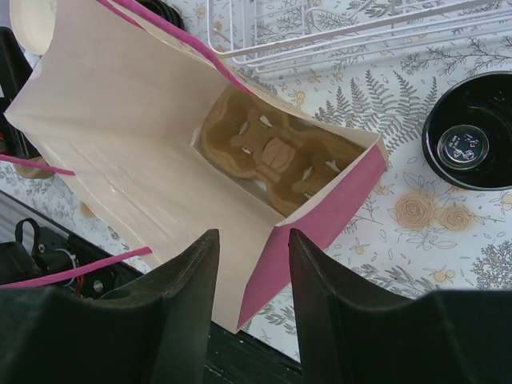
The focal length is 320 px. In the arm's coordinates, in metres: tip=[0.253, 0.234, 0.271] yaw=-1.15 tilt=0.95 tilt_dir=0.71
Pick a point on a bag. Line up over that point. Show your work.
Bag: at (114, 106)
Spot straight below the gripper: (334, 214)
Offset right in the picture ≈ -0.145 m
Offset up in the picture ≈ 0.093 m
Picture right, in the arm's axes = (cos(yaw), sin(yaw)) = (cos(-1.15), sin(-1.15)) = (0.408, -0.913)
Picture up, in the arm's axes = (-sin(yaw), cos(yaw)) = (0.913, 0.408)
Move = offset right × picture right + offset up × picture up = -0.145 × (0.408, -0.913) + 0.093 × (0.913, 0.408) = (0.026, 0.170) m
New position = tip + move = (0.253, 0.234) + (0.026, 0.170) = (0.279, 0.404) m
Distance to move = √(0.026² + 0.170²) = 0.172 m
Lined up before the move (within 0.02 m)? 0.172 ≥ 0.02, so no
